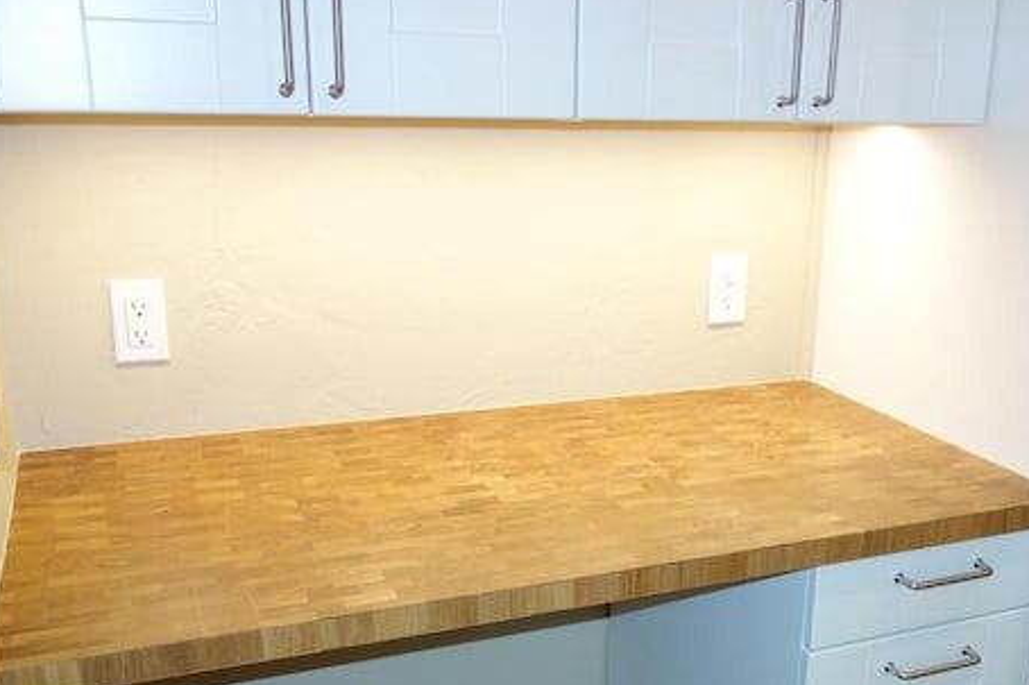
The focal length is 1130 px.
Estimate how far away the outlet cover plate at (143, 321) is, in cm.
157.8
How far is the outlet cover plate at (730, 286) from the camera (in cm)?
196.3
